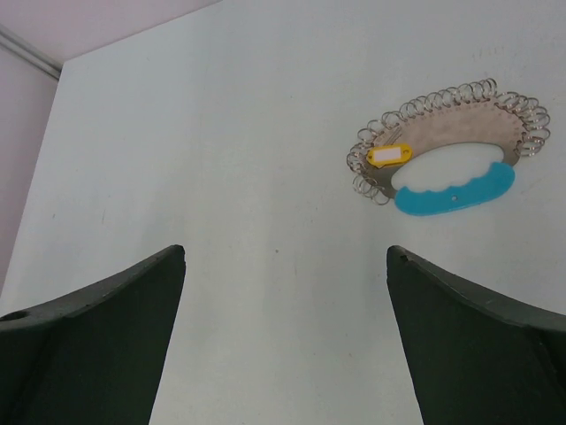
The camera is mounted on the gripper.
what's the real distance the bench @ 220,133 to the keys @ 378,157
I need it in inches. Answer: The distance is about 9.7 inches.
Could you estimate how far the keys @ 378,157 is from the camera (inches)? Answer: 15.7 inches.
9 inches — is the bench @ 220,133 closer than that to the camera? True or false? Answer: false
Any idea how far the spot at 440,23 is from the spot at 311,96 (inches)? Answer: Somewhere around 7.0 inches.
